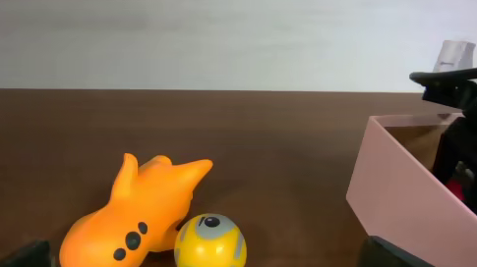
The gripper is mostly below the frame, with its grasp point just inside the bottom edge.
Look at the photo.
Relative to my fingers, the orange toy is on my left.
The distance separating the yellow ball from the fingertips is 14.6 centimeters.
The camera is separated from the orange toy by 24.9 centimeters.
